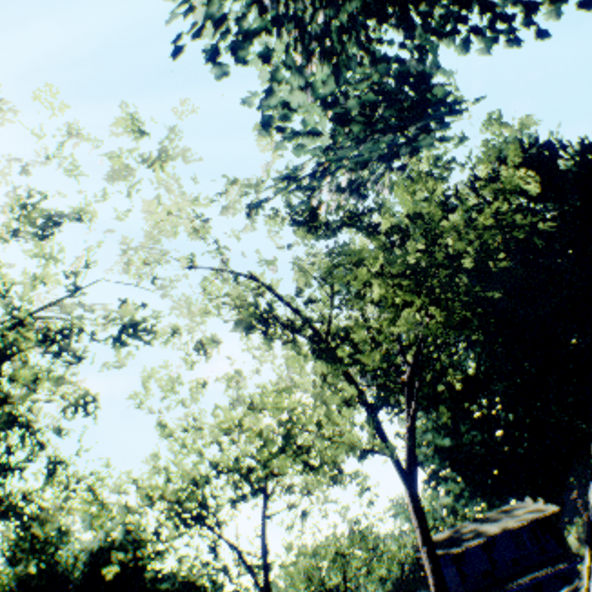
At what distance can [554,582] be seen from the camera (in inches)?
1679

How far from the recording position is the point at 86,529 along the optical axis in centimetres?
6182

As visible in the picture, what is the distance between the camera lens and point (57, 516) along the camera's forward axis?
21.7 m

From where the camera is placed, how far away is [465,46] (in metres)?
11.3

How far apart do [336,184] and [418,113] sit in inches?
82.7

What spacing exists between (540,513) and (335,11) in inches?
1838

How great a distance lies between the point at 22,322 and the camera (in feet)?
58.6

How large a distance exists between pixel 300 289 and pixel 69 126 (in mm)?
9746

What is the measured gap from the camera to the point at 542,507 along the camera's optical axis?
45572 mm

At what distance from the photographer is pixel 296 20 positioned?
5930 mm

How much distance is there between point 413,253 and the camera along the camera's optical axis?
22.9 metres

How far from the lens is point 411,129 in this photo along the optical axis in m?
9.37

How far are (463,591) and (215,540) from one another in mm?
23660

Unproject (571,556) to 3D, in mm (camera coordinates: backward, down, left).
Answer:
(-40444, 18303, -19735)

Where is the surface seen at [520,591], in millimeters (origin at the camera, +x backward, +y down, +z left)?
(-42941, 21612, -16889)

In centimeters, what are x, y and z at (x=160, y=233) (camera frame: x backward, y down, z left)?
(-1981, -217, 426)

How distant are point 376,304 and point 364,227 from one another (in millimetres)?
3411
